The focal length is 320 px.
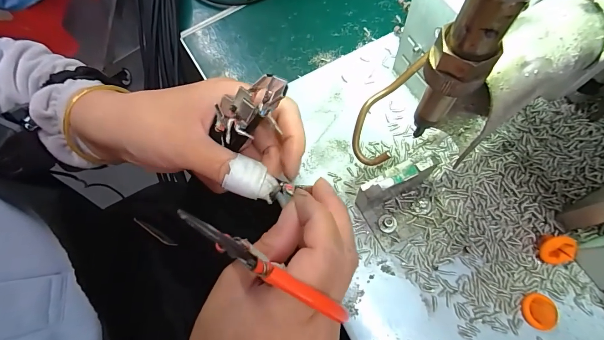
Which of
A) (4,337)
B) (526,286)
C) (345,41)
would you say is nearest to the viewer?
(4,337)

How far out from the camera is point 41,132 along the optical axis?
0.700 ft

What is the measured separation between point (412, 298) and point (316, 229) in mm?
103

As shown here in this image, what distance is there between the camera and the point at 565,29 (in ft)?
0.37

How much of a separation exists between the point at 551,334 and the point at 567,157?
0.12 metres

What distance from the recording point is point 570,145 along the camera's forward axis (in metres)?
0.23

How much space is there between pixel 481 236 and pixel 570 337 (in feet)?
0.24

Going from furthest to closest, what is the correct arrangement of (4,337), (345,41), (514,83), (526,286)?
1. (345,41)
2. (526,286)
3. (4,337)
4. (514,83)

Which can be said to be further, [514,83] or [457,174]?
[457,174]

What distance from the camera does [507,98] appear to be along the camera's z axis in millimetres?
121

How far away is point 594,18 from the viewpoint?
0.369 ft

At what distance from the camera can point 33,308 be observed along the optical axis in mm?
181

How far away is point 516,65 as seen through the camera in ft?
0.38

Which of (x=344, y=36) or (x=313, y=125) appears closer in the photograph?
(x=313, y=125)

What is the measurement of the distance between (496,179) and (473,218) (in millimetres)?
34

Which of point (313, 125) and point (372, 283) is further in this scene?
point (313, 125)

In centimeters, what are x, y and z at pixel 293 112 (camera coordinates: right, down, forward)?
(-0.5, -3.2, 17.9)

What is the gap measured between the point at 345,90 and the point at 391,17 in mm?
103

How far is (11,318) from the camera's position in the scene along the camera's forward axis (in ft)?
0.56

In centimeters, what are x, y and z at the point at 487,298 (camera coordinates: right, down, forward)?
(11.7, 8.1, 19.9)

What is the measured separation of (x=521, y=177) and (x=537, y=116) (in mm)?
53

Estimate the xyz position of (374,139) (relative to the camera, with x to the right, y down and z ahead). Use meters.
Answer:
(0.056, -0.023, 0.243)

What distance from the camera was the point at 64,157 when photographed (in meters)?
0.22
